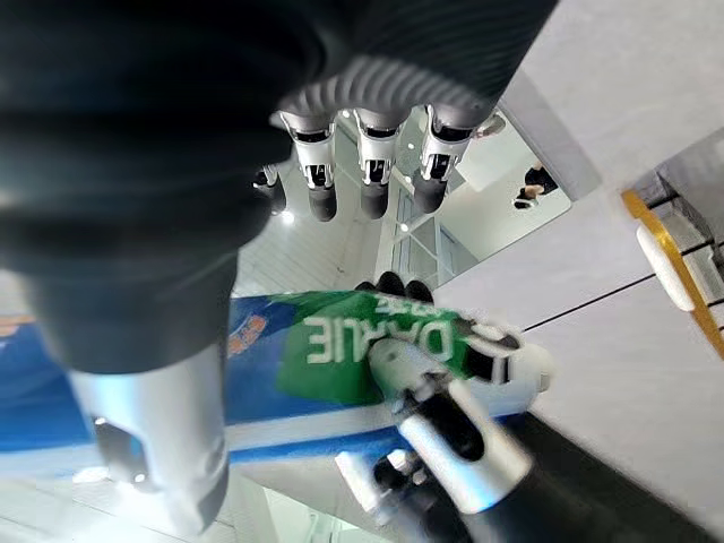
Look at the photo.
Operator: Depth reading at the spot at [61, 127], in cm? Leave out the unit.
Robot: 4.6
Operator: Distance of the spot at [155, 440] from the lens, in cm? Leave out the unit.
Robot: 7.3
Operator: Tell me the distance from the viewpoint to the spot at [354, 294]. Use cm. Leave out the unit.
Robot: 14.9
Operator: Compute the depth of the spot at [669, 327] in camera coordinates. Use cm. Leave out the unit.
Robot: 65.6
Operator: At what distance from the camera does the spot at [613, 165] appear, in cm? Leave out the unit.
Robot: 51.0
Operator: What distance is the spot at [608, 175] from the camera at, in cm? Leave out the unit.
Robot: 52.1
